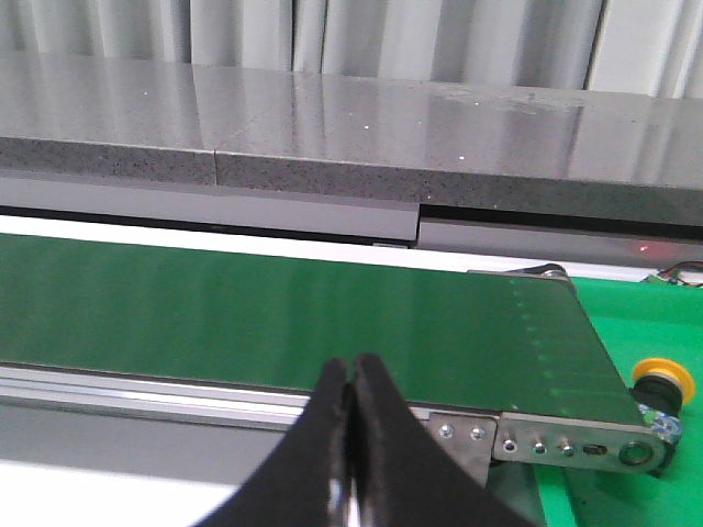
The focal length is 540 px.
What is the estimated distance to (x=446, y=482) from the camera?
69mm

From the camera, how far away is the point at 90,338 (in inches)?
12.27

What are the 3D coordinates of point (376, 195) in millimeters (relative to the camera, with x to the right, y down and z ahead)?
(30, -58, 570)

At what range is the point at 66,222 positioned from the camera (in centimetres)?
60.8

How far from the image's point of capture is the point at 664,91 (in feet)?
3.491

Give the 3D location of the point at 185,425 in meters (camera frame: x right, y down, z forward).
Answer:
(-0.106, 0.114, 0.354)

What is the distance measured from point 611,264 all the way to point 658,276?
6.0 cm

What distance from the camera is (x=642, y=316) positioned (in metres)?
0.482

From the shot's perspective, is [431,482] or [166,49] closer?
[431,482]

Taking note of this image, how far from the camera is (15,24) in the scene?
116.4cm

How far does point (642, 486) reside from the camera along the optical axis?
31.9 cm

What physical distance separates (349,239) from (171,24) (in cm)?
75.2

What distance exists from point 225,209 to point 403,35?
675mm

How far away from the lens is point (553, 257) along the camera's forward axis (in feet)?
1.968

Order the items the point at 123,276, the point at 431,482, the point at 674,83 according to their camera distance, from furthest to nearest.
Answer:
the point at 674,83
the point at 123,276
the point at 431,482

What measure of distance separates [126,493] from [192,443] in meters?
0.047

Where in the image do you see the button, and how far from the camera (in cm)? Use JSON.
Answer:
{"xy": [664, 387], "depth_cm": 35.8}

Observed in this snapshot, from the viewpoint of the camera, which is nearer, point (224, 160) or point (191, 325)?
point (191, 325)
